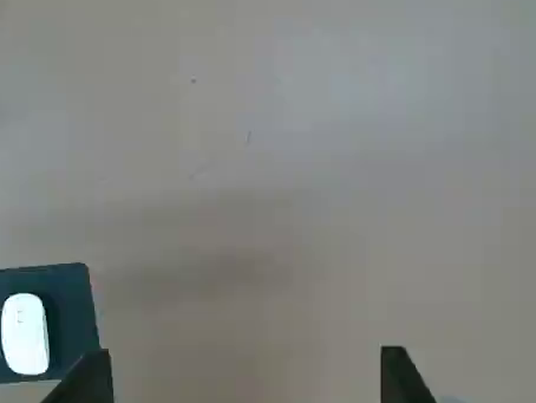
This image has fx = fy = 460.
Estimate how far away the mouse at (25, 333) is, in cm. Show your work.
Physical size ≈ 11.1 cm
Endpoints: (25, 293), (25, 375)
Size in the image = 375 - 293 = 82 px
Depth = focal length · physical size / size in the image = 460 · 11.1 / 82 = 62.3 cm
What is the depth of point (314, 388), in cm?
63.1
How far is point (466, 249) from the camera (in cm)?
59.9
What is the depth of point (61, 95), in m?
0.586
